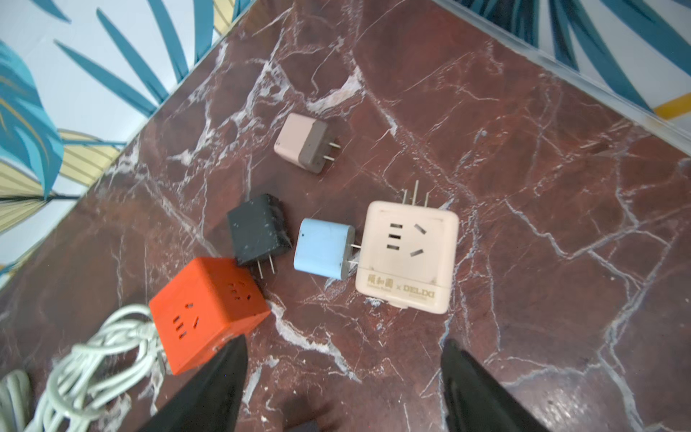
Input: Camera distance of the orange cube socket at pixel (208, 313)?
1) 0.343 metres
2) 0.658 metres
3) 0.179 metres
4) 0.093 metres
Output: 3) 0.179 metres
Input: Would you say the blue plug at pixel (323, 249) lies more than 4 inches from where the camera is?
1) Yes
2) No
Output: 1) Yes
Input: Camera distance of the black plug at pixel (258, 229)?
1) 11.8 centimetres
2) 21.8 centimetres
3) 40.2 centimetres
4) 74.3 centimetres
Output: 2) 21.8 centimetres
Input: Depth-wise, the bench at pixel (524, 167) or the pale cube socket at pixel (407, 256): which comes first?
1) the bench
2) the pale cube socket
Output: 2) the pale cube socket
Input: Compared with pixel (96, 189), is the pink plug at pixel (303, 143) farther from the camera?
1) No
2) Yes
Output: 1) No
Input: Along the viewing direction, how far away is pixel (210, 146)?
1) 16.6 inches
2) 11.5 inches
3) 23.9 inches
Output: 2) 11.5 inches
